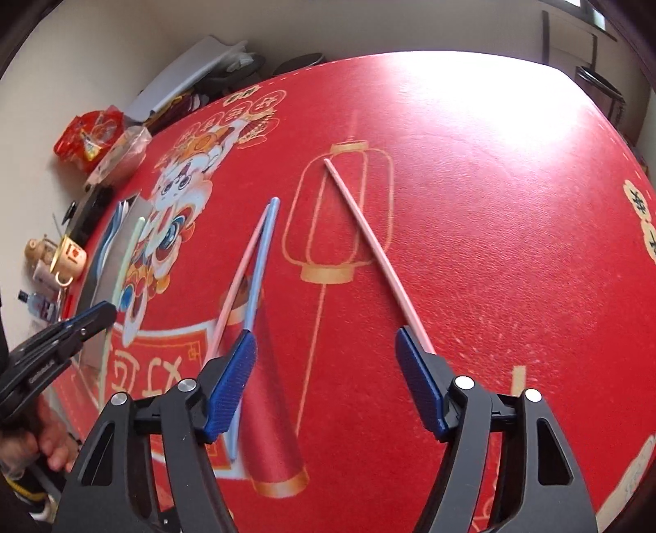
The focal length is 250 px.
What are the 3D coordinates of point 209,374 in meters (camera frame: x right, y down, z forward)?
(-0.041, 0.037, 0.079)

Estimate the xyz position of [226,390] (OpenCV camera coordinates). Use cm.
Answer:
(-3.4, 4.1, 7.7)

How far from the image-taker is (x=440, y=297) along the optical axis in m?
0.15

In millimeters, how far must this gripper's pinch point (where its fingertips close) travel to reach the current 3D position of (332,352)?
31

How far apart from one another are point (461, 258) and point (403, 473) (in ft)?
0.47

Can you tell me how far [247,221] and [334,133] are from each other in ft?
0.45

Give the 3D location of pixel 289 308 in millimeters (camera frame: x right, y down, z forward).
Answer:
(-24, 26, 179)

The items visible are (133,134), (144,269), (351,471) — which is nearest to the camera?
(351,471)

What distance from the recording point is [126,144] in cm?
47.8

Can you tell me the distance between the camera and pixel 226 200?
0.864ft

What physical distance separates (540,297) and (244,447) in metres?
0.23

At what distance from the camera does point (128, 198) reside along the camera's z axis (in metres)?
0.32

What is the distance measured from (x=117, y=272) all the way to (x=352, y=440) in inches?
14.33

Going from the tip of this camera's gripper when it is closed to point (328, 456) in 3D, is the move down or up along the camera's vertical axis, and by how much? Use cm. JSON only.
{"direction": "down", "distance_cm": 7.7}

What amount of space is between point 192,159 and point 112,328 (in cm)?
29.7

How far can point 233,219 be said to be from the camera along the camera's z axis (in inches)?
9.63

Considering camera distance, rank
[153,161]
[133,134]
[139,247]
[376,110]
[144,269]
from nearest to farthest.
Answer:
[376,110] < [144,269] < [139,247] < [153,161] < [133,134]

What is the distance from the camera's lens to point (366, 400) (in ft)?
0.45

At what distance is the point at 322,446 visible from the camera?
0.13 metres

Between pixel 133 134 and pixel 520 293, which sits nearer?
pixel 520 293

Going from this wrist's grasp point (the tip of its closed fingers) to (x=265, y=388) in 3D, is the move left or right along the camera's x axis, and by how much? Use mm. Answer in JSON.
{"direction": "left", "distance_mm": 41}

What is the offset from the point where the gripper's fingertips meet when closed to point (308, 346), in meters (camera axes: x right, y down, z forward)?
(-0.011, 0.013, 0.034)

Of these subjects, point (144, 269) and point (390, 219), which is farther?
point (144, 269)

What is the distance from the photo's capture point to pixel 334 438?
13.1cm

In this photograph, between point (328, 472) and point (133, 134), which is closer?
point (328, 472)

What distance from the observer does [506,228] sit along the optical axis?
0.15 metres

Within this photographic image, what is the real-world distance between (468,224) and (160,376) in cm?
29.7
